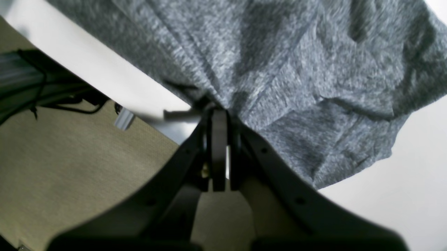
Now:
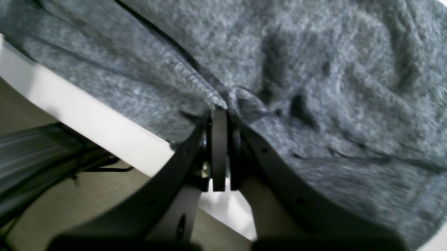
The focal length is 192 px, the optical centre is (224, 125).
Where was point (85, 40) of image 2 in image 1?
out of view
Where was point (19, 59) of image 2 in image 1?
out of view
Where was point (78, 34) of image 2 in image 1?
out of view
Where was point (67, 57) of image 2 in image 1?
out of view
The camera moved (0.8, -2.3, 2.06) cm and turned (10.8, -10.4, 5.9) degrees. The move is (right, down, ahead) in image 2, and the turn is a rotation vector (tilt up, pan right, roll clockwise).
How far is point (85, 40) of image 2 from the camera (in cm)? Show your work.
Match in image 1: out of view, so can't triangulate
Depth by eye ≈ 15.7 cm
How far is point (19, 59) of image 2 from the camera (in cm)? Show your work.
Match in image 1: out of view, so can't triangulate
Depth by eye ≈ 18.2 cm
